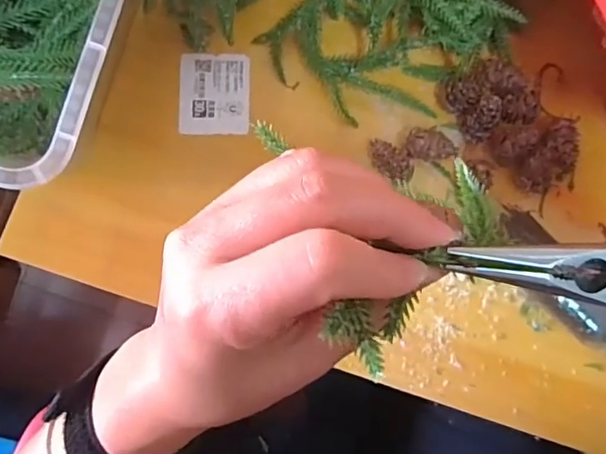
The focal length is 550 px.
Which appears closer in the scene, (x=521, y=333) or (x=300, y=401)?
(x=521, y=333)

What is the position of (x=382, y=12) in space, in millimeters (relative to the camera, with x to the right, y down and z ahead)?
(50, -137, 350)

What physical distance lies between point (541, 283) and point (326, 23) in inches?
11.24

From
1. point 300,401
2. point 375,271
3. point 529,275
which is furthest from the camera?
point 300,401

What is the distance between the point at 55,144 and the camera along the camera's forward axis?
24.4 centimetres

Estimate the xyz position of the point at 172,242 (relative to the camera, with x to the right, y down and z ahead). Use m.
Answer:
(-0.039, 0.005, 0.163)

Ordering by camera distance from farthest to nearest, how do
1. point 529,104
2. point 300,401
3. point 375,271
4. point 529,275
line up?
1. point 300,401
2. point 529,104
3. point 529,275
4. point 375,271

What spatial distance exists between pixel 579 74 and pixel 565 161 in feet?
0.218

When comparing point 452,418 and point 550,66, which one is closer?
point 550,66

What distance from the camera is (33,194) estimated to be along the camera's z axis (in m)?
0.374

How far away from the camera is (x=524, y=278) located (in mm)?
169

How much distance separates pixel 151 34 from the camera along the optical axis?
390 millimetres

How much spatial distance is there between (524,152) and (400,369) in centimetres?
16.8

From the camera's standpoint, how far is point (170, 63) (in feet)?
1.279

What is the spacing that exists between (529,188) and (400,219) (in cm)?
24.6

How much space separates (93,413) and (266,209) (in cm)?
12.3

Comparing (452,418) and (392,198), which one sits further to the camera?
(452,418)

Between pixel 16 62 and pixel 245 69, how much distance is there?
15.7 centimetres

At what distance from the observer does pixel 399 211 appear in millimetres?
160

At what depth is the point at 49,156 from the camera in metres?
0.243

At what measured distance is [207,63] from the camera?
392 millimetres

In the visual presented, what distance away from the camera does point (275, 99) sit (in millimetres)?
389

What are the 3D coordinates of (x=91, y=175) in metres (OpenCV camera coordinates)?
(-0.147, -0.035, 0.382)
